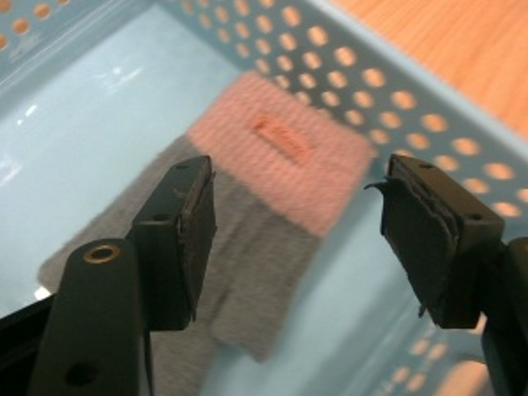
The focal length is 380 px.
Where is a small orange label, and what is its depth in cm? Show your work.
Pixel: (294, 144)
Endpoints: (256, 118), (310, 156)
Span in pixels = sqrt((310 - 256)**2 + (156 - 118)**2) = 66 px
Physical span ~ 3.1 cm
Distance from the camera = focal length * physical span / span in pixels = 380 * 3.1 / 66 = 17.8 cm
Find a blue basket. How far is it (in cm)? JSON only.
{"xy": [62, 73], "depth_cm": 23.4}
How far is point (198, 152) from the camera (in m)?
0.184
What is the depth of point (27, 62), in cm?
22.9
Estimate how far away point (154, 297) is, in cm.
8.1
